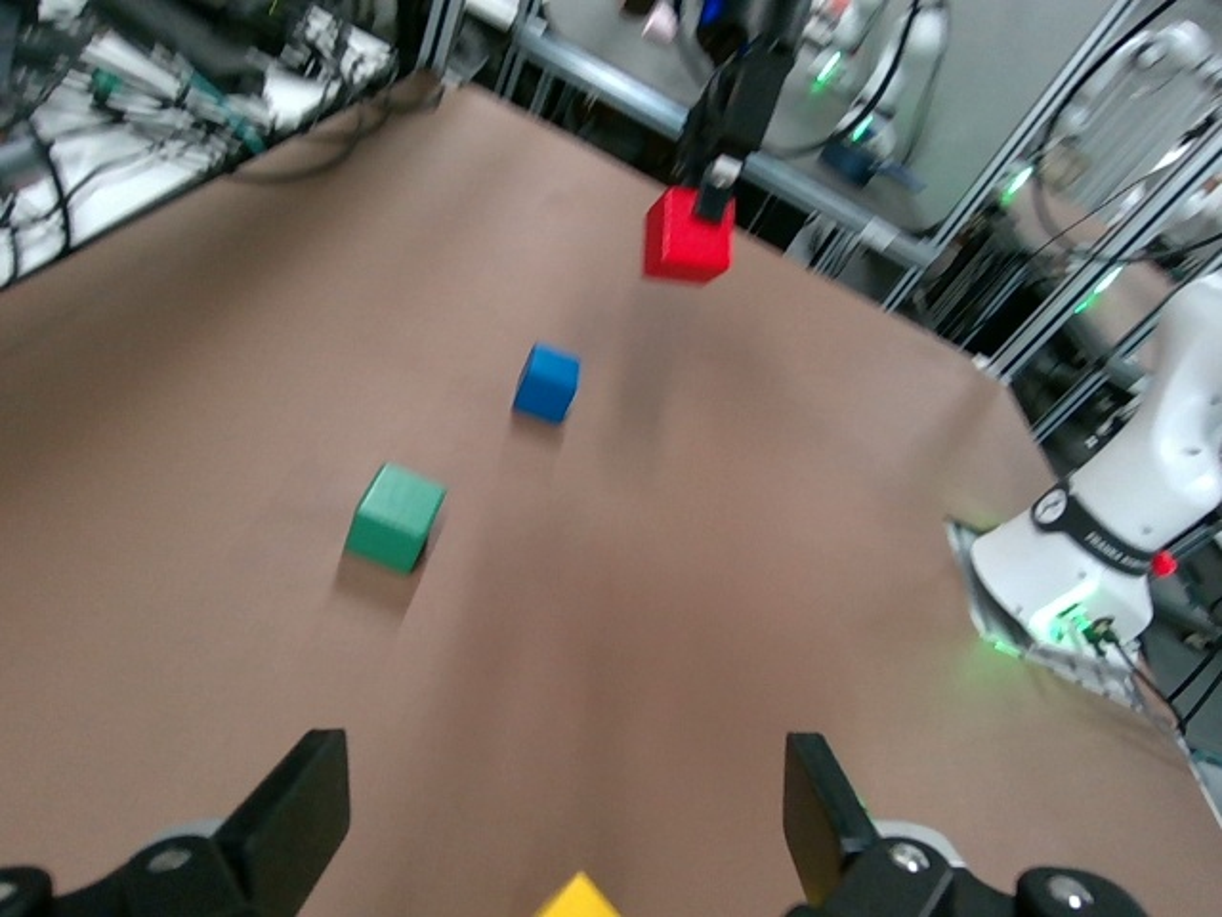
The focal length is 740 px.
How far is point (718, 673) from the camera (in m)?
0.606
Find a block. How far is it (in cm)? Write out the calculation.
Position in the image: (396, 511)
Edges: (375, 563), (412, 473)
Span in the image = sqrt((412 - 375)^2 + (563 - 473)^2) = 97 px
True span: about 7.1 cm
Distance from the camera = focal length * true span / span in the image = 740 * 7.1 / 97 = 54.2 cm
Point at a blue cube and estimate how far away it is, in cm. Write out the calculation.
Position in the image: (548, 381)
Edges: (536, 416), (560, 351)
Span in the image = sqrt((560 - 536)^2 + (416 - 351)^2) = 69 px
True span: about 6.8 cm
Distance from the camera = focal length * true span / span in the image = 740 * 6.8 / 69 = 72.9 cm
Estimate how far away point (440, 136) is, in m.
1.127
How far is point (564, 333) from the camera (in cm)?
87.6
